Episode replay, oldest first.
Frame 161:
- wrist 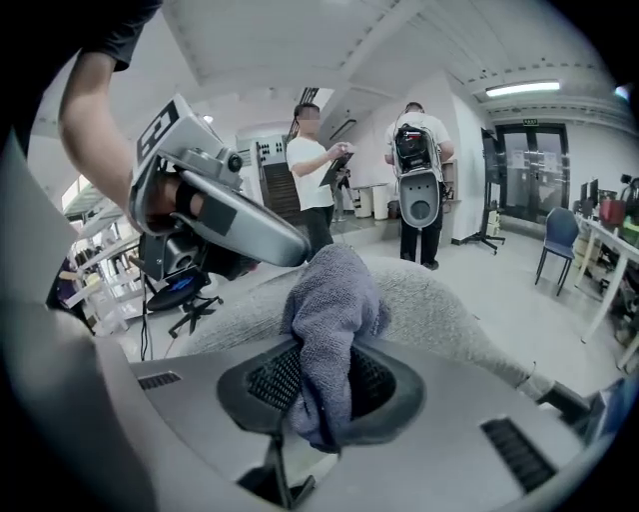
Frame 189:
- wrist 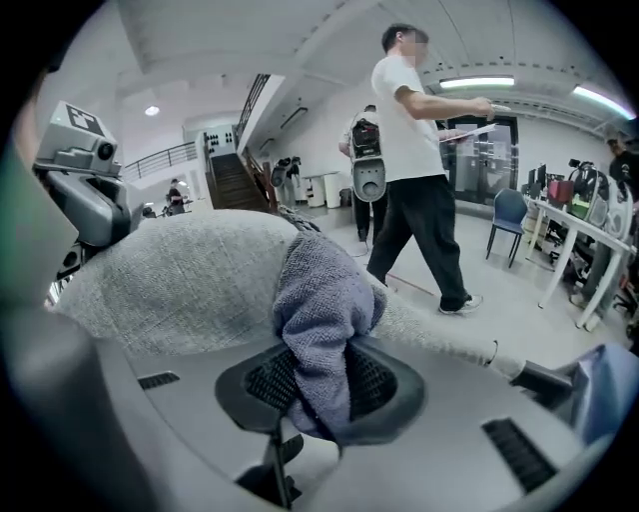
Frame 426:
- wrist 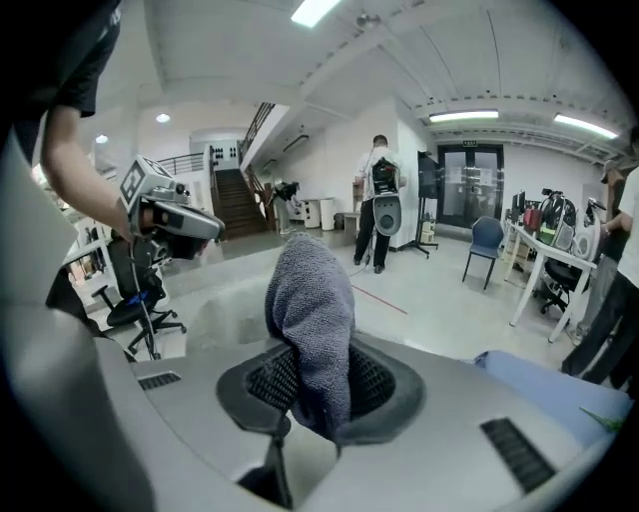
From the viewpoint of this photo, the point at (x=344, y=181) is three hundred twenty-eight centimetres away.
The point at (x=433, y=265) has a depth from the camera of two hundred thirteen centimetres.
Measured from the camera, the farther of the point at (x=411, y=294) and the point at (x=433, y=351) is the point at (x=411, y=294).
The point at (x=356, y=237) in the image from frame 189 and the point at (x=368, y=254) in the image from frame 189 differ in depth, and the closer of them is the point at (x=368, y=254) in the image from frame 189.
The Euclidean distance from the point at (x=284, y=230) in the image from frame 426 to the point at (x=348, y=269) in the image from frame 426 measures one hundred ninety-eight centimetres.
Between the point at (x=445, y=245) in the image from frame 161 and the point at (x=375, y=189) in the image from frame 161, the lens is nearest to the point at (x=445, y=245) in the image from frame 161.
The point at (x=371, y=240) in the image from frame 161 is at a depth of two hundred seventy-five centimetres.
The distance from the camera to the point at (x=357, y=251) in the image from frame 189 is one hundred ninety-nine centimetres.
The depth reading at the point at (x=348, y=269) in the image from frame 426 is two hundred thirty-one centimetres.
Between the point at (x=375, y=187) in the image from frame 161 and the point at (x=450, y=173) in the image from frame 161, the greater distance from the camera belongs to the point at (x=375, y=187) in the image from frame 161.
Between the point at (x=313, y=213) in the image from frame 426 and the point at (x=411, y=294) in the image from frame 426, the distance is three hundred fourteen centimetres.
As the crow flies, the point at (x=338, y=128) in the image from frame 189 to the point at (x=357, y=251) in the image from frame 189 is two hundred eighty-five centimetres.
